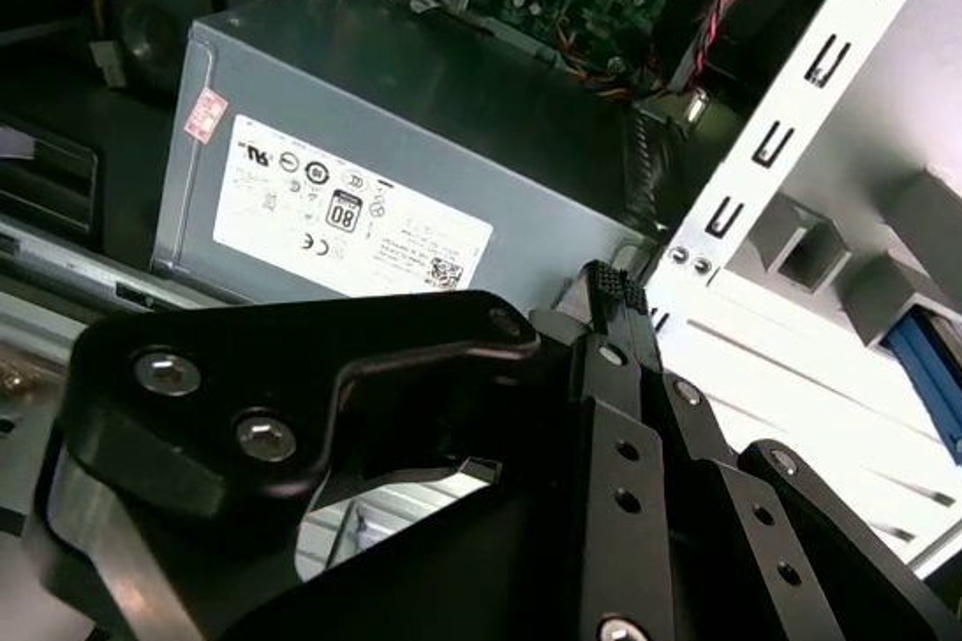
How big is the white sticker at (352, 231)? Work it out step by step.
Real size: about 7.7 cm
Opposite edges: (224, 176), (470, 282)
Size in pixels = sqrt((470 - 224)^2 + (282 - 176)^2) = 268 px
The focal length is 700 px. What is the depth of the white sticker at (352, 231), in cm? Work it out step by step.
Distance from the camera = focal length * real size / size in pixels = 700 * 7.7 / 268 = 20.1 cm
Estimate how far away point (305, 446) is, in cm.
7.4
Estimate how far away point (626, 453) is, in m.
0.097
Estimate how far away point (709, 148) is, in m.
0.254
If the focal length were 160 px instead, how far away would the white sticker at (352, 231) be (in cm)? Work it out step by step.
Distance from the camera = focal length * real size / size in pixels = 160 * 7.7 / 268 = 4.6 cm
